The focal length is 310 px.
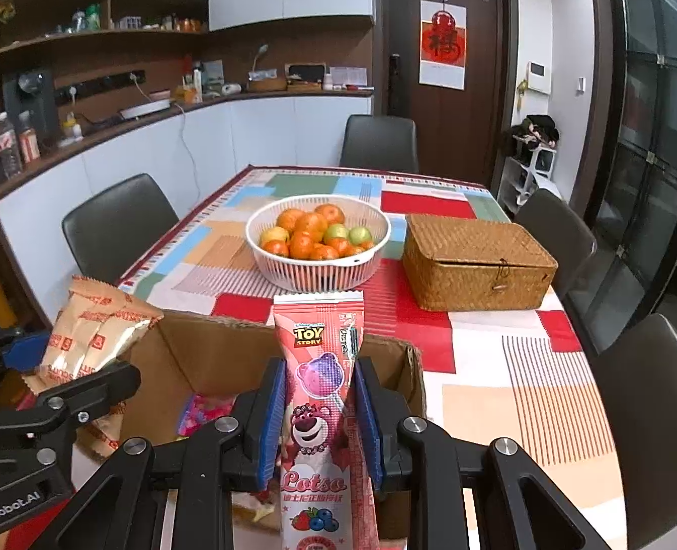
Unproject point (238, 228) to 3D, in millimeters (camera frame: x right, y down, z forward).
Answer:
(-231, -109, 686)

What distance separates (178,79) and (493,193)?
2416 millimetres

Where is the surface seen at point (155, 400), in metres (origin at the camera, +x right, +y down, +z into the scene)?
(-0.174, 0.121, 0.243)

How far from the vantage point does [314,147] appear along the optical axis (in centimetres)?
180.9

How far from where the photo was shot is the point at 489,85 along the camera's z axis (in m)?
1.759

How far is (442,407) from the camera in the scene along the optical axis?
337mm

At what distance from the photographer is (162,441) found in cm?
24.7

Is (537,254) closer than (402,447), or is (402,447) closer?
(402,447)

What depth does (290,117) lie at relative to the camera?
1717mm

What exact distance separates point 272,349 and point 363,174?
88.4cm

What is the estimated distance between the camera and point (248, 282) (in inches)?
20.64

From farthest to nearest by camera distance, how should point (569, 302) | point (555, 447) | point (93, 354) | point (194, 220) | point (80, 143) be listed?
point (569, 302) > point (80, 143) > point (194, 220) > point (555, 447) > point (93, 354)

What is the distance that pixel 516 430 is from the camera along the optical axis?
301 millimetres

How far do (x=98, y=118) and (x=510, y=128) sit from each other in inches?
99.69

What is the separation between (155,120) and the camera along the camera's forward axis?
1.087m

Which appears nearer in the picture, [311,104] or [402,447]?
[402,447]

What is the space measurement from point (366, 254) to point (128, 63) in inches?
71.90

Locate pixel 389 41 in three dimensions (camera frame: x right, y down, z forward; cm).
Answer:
(38.3, -164.3, 171.0)

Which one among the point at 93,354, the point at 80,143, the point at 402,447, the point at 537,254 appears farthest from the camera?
the point at 80,143

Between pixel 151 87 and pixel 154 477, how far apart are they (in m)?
2.127

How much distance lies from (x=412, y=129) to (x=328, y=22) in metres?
0.940

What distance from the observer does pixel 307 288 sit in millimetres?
488

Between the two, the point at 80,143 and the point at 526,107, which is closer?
the point at 80,143
